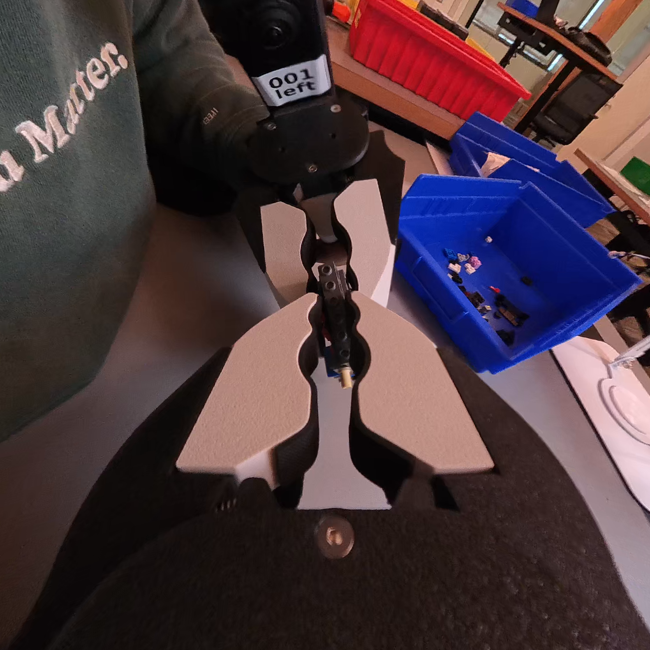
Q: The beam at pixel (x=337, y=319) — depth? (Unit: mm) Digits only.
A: 136
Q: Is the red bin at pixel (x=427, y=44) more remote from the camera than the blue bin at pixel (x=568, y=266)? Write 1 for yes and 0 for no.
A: 1
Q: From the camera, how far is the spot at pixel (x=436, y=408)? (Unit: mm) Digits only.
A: 76
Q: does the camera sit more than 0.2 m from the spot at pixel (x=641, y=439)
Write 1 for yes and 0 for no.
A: 1
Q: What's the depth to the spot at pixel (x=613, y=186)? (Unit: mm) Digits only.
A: 1527
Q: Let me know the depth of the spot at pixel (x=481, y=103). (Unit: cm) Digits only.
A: 70.0
